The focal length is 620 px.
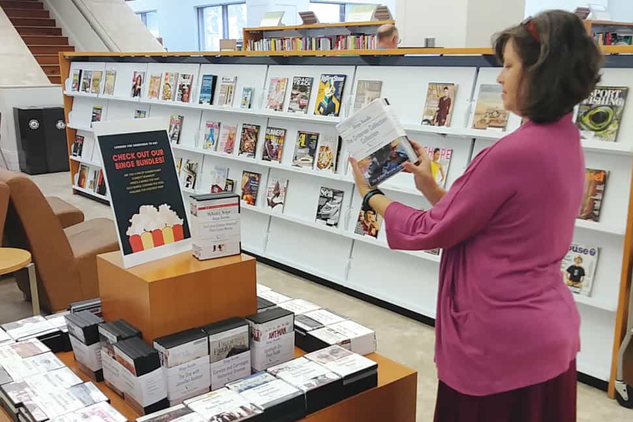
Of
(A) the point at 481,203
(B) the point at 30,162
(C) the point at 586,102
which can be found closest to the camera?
(A) the point at 481,203

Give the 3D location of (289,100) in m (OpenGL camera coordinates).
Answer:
(-0.19, 0.78, -4.39)

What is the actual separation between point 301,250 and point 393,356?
1414 mm

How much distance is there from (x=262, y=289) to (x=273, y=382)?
0.71 meters

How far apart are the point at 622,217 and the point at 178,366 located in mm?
2112

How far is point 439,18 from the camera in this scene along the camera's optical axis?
5.05m

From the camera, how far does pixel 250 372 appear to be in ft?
6.41

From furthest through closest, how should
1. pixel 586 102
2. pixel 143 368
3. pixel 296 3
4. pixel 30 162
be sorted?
pixel 296 3
pixel 30 162
pixel 586 102
pixel 143 368

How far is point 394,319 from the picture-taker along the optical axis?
3.76 meters

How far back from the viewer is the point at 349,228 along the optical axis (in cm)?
407

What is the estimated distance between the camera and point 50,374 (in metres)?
1.86

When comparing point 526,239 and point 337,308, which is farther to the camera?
point 337,308

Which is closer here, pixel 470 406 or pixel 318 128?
pixel 470 406

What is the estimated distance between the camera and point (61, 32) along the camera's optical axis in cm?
1168

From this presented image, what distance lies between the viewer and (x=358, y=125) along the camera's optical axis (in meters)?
1.75

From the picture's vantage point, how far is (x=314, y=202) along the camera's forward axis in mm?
4348

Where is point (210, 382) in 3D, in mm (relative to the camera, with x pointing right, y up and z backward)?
(-315, -510, -1846)

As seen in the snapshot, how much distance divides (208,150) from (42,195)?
187cm

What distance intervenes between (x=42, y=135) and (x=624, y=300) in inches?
307

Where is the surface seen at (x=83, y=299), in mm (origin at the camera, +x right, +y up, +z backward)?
(-1399, -534, -3734)

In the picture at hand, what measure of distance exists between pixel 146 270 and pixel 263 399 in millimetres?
513

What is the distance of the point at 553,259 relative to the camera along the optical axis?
1450mm

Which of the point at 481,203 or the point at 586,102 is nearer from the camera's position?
the point at 481,203
